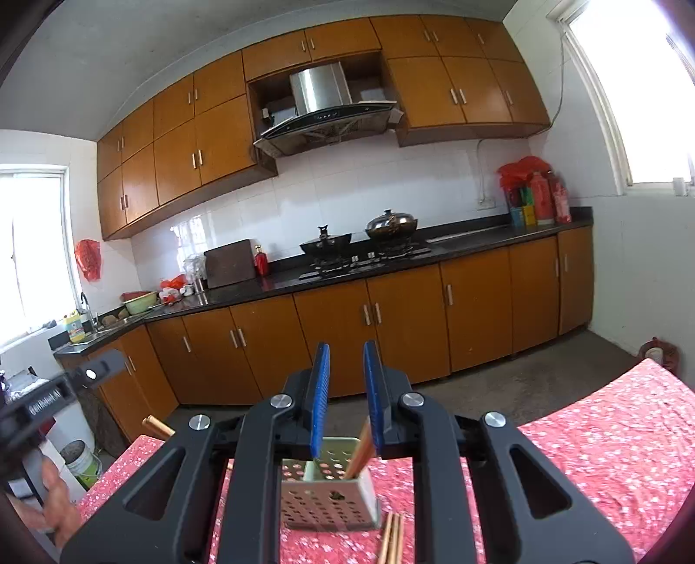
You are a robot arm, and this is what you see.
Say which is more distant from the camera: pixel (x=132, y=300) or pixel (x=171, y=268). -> pixel (x=171, y=268)
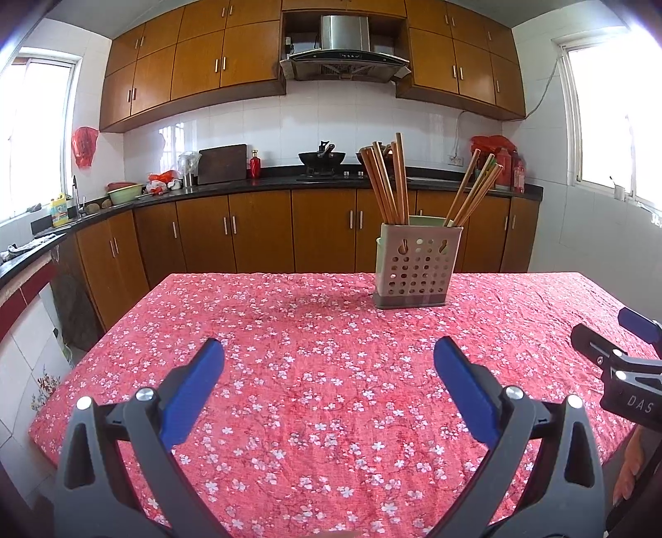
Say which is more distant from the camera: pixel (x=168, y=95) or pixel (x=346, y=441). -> pixel (x=168, y=95)
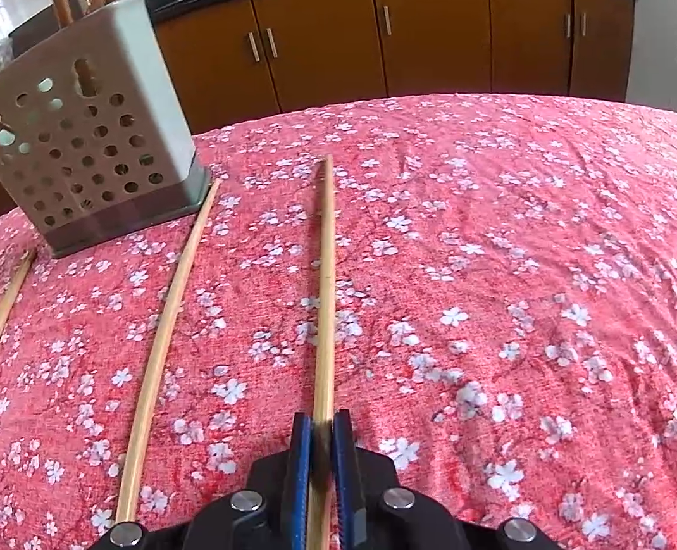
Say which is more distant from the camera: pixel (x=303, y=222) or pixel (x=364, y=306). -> pixel (x=303, y=222)
